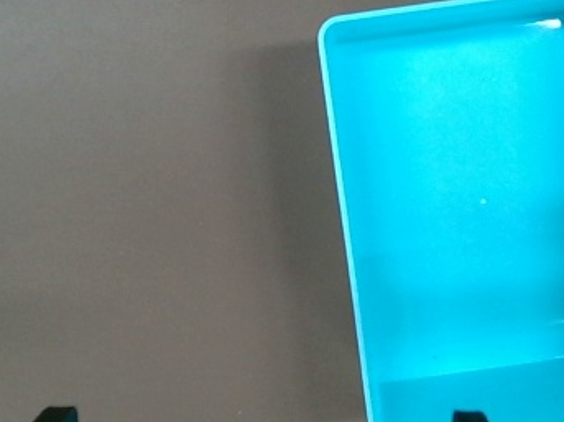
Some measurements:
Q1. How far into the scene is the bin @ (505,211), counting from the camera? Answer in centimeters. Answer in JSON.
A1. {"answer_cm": 52.0}

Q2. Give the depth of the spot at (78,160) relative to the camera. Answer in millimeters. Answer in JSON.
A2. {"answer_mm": 529}

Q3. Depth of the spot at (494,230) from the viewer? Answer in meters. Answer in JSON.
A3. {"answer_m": 0.523}

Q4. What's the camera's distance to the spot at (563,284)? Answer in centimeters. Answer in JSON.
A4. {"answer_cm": 52.9}

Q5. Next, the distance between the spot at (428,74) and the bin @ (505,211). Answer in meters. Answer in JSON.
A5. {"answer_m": 0.130}

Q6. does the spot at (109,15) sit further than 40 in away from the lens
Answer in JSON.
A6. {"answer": false}

